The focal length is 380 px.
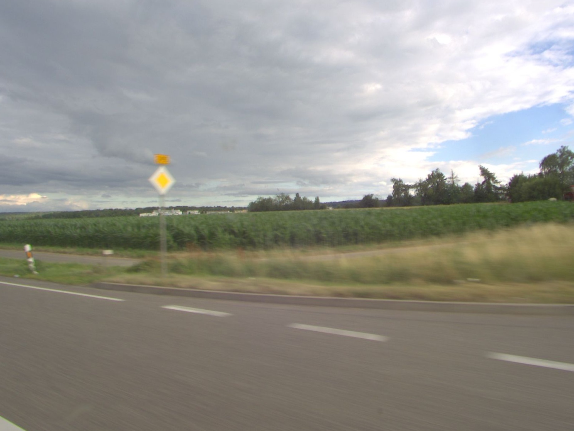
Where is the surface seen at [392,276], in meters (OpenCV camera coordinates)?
(3.00, 1.66, 10.54)

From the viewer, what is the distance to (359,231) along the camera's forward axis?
75.3 ft

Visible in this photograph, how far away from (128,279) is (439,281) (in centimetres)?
794

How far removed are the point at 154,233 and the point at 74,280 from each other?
12.8m

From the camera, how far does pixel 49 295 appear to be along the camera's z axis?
912cm

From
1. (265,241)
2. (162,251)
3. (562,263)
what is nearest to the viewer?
(562,263)

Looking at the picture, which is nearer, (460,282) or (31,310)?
(31,310)

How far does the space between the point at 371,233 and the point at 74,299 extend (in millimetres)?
17801

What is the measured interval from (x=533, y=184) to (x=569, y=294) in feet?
258

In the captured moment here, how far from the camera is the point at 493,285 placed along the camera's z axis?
8.11 meters

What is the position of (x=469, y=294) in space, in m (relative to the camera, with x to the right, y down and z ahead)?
(3.38, 1.41, 6.72)

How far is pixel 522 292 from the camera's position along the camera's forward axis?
679 cm

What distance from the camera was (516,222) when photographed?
27.2 m

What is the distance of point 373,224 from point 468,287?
56.0 feet

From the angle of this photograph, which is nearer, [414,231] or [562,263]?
[562,263]

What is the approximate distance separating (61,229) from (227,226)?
14.8m

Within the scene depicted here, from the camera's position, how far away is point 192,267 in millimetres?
13799

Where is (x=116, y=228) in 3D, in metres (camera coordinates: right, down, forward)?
(-11.02, 0.84, 25.68)

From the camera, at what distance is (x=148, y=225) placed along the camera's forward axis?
25.2 metres

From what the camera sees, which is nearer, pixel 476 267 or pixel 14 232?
pixel 476 267

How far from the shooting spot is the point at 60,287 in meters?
10.2

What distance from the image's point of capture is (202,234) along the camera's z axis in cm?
2354

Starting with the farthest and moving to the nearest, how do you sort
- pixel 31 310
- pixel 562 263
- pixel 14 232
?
pixel 14 232, pixel 562 263, pixel 31 310
